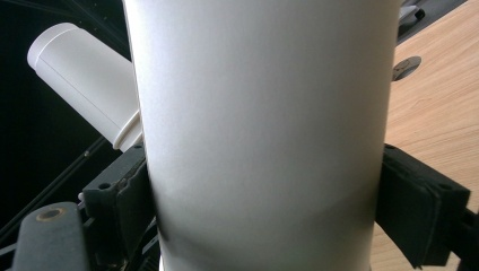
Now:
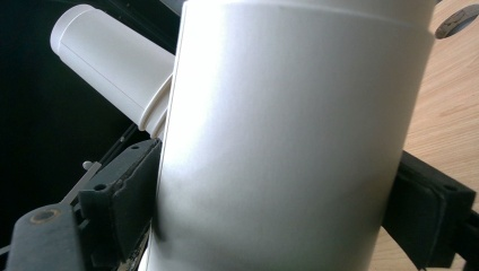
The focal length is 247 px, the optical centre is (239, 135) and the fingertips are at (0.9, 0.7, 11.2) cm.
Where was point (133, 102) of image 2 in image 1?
[110, 120]
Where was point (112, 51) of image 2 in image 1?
[92, 70]
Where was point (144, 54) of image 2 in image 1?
[123, 75]
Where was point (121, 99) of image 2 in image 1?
[97, 118]
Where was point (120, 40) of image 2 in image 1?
[100, 59]
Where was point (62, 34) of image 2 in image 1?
[42, 50]
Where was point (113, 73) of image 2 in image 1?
[91, 92]
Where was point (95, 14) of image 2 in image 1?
[77, 33]
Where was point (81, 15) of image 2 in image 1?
[63, 33]
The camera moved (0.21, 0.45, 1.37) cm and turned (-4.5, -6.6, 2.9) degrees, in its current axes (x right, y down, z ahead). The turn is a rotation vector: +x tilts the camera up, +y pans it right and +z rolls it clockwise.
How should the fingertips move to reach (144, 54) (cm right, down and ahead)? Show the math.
Match in image 1: (123, 75)
Lens distortion: small
Without the rotation = (123, 75) rotated by (4.5, 6.6, -2.9) degrees = (151, 62)
Parallax in y = 62 - 54 = 8 px, too small to triangulate
Estimated depth ≈ 22.9 cm
Right of the camera = (x - centre x) · depth / focal length = (144 - 239) · 22.9 / 247 = -8.8 cm
Down from the camera = (y - centre y) · depth / focal length = (54 - 135) · 22.9 / 247 = -7.5 cm
From the fingertips = (right, down, depth) - fingertips = (-8.8, -7.5, 22.9) - (0.9, 0.7, 11.2) = (-9.7, -8.2, 11.7) cm
Would the fingertips close on that exact spot? no
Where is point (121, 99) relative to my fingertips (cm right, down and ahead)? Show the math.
Match in image 1: (97, 118)
Lens distortion: small, but the shift is too small to rely on once the turn is undone
Estimated depth ≈ 23.2 cm
Right of the camera = (x - centre x) · depth / focal length = (121 - 239) · 23.2 / 247 = -11.1 cm
Down from the camera = (y - centre y) · depth / focal length = (99 - 135) · 23.2 / 247 = -3.4 cm
From the fingertips = (right, down, depth) - fingertips = (-11.1, -3.4, 23.2) - (0.9, 0.7, 11.2) = (-12.0, -4.1, 12.0) cm
Would the fingertips close on that exact spot? no
